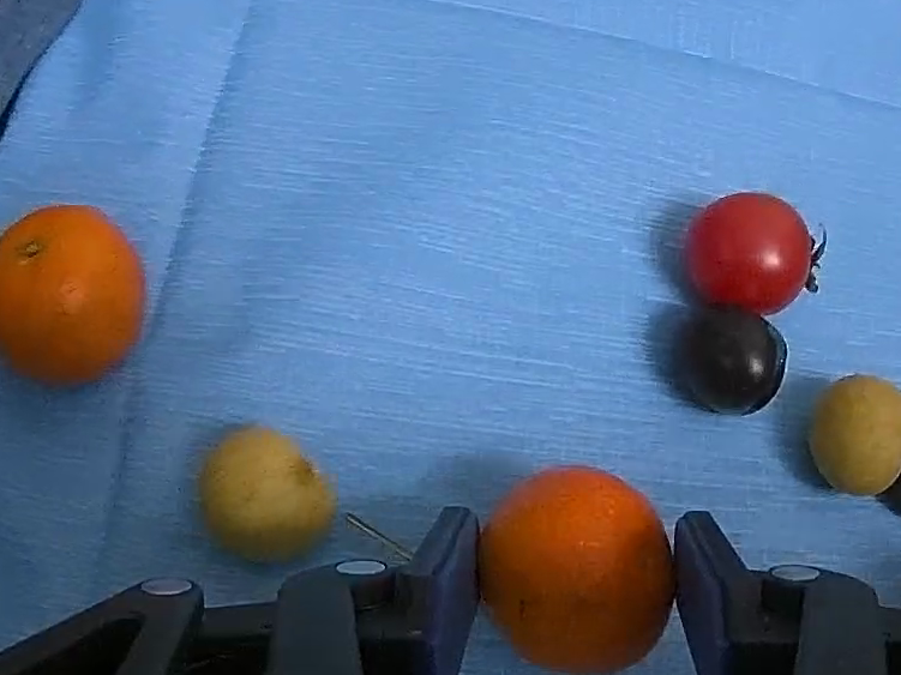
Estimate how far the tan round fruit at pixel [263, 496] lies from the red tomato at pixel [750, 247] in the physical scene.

12.6 centimetres.

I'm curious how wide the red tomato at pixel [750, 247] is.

3.3 centimetres.

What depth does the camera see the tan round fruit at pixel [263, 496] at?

16.2 centimetres.

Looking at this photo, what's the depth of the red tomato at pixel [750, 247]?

21.4 centimetres.

